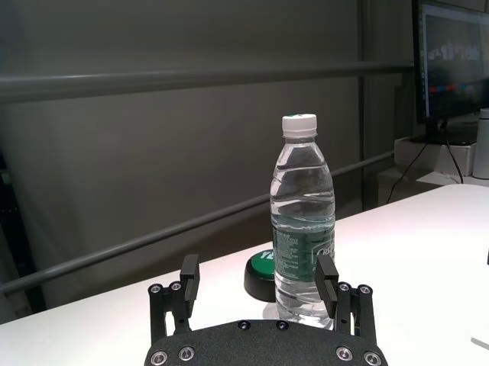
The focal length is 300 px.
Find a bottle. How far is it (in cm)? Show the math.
Pixel: (301, 190)
Endpoints: (272, 221), (334, 221)
Apparent span = 334 - 272 = 62 px
Actual span: about 6.0 cm
Depth = focal length * actual span / apparent span = 300 * 6.0 / 62 = 29.0 cm
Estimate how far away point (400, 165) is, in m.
1.174
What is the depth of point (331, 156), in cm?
127.6
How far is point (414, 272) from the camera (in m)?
0.402
